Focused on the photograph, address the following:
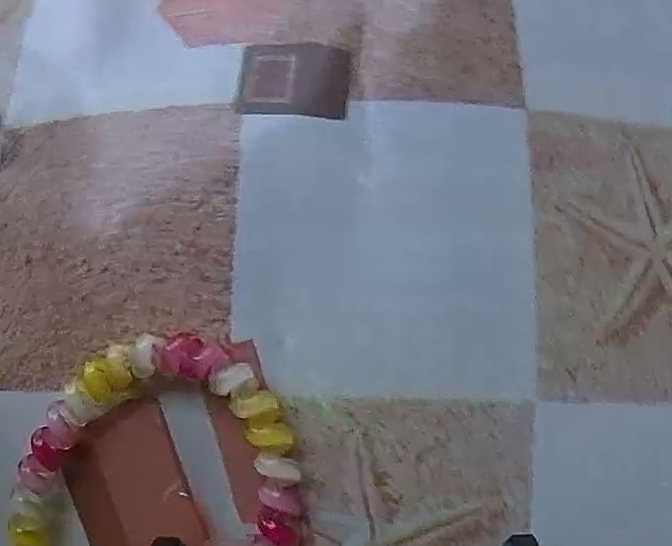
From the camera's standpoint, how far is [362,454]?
12.0 cm

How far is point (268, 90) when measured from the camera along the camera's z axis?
13.9cm

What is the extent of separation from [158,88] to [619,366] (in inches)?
4.86

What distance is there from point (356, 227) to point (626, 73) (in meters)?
0.079

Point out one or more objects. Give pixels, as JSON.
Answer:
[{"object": "pink-and-yellow bead bracelet", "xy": [159, 483]}]

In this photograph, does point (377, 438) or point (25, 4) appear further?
point (25, 4)

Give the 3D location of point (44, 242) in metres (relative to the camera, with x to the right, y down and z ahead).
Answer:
(-0.069, -0.010, 0.134)

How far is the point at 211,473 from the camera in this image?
12.1 centimetres

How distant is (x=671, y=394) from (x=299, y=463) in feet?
0.273

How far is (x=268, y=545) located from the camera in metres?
0.114

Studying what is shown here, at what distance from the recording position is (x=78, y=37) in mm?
146

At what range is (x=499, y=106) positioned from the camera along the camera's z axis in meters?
0.135

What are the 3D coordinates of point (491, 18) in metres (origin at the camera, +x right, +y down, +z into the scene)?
(0.037, -0.065, 0.140)

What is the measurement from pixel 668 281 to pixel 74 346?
135 mm

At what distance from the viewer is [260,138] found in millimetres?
136

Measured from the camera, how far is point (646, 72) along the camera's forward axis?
136 mm
